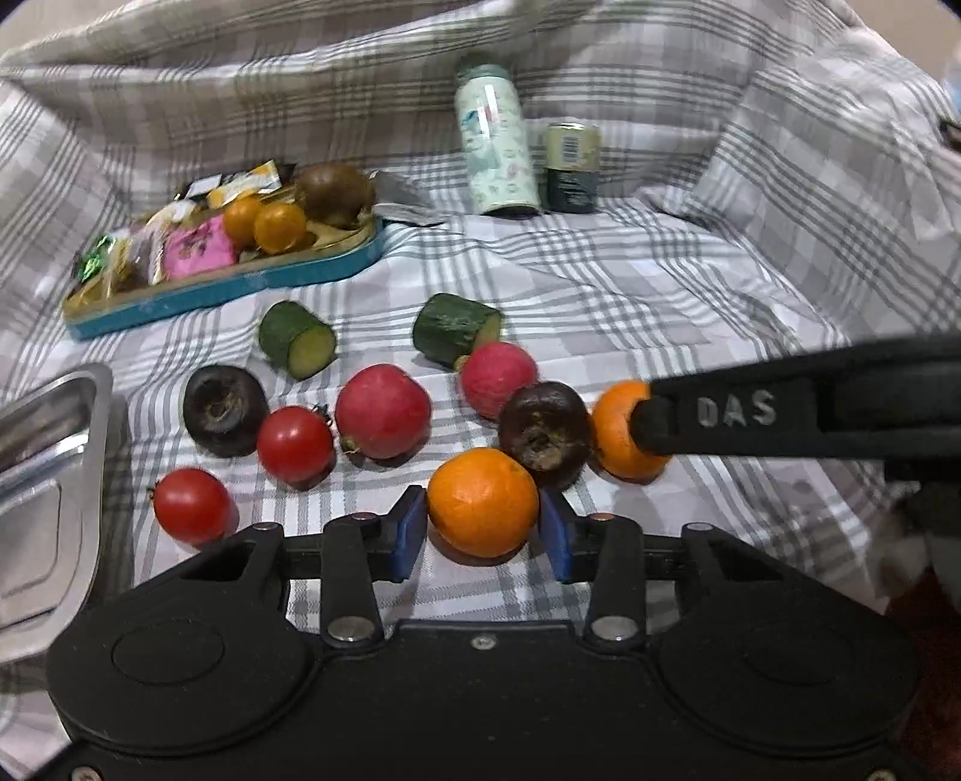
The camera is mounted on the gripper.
When shrinking the frame from the left edge only, which survives the crop longest, the dark round fruit at pixel (545, 421) or the tomato at pixel (191, 503)?
A) the dark round fruit
B) the tomato
A)
Which side of the image is free of the teal tray at pixel (165, 304), right or left?
A) left
B) right
B)
Using only one horizontal arrow key, which one, right or left, walks a crosshair from the dark round fruit at pixel (545, 421) onto the tomato at pixel (191, 503)?
A) right
B) left
B)
